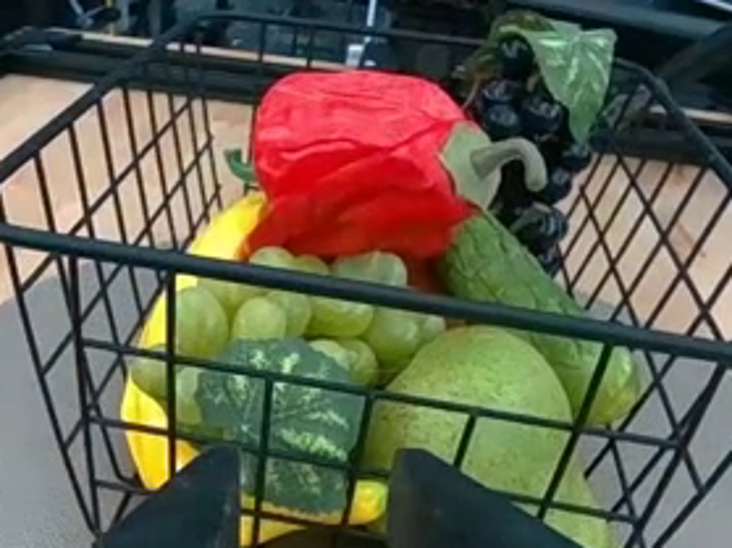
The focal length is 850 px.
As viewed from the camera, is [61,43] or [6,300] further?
[61,43]

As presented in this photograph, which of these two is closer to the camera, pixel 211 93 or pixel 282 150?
pixel 282 150

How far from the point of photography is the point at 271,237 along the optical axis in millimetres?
319

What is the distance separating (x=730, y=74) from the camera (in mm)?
858

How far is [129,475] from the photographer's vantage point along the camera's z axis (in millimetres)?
308

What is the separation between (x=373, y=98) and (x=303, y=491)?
0.521 ft

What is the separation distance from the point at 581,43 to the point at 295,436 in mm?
238

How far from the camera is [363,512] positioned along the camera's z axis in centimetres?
26.3

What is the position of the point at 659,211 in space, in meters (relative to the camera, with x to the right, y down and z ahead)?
(0.198, -0.042, 0.623)

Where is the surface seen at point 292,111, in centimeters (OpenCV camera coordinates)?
(-2.9, -6.2, 32.9)

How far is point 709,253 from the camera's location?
22.55 inches

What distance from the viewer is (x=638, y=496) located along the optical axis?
0.34 meters

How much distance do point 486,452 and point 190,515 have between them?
0.19 meters

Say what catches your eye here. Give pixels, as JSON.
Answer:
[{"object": "black wire basket", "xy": [447, 357]}]

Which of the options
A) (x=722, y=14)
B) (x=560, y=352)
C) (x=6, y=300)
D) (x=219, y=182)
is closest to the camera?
(x=560, y=352)

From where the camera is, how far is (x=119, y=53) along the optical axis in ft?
2.58

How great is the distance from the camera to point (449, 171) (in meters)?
0.33

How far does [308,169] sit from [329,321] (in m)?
0.06
